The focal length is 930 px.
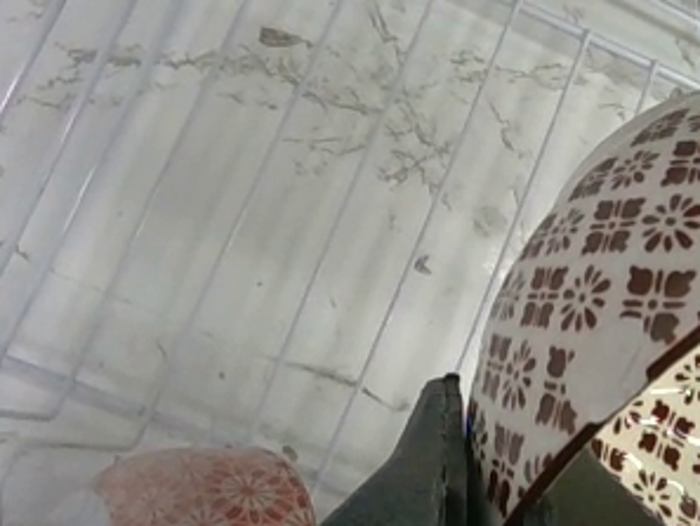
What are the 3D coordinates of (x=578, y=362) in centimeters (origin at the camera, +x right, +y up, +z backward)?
(2.4, -1.0, -9.3)

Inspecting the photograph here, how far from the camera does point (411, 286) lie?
1.155 feet

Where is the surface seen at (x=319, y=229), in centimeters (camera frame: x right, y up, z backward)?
(-1.0, 1.2, -35.3)

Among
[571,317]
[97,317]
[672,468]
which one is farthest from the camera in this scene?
[97,317]

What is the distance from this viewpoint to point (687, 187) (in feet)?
0.320

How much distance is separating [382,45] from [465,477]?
28.2 centimetres

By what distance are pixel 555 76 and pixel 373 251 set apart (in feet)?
0.335

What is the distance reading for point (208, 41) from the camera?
35.9 centimetres

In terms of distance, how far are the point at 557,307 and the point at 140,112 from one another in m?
0.276

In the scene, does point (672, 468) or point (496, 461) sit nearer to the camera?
point (496, 461)

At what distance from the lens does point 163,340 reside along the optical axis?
34.5 cm

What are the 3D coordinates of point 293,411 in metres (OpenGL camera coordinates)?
(-0.020, -0.054, -0.344)

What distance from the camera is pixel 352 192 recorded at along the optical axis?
0.353m

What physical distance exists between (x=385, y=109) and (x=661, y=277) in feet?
0.907

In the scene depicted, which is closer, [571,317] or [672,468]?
[571,317]

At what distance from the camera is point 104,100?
0.354 meters

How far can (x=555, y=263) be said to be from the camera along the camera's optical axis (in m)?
0.111

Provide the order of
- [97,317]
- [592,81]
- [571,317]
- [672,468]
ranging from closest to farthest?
[571,317] → [672,468] → [97,317] → [592,81]

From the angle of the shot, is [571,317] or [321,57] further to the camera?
[321,57]

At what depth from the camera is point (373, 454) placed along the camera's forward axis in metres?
0.344

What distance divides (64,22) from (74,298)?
0.328 feet

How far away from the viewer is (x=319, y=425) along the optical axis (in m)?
0.344
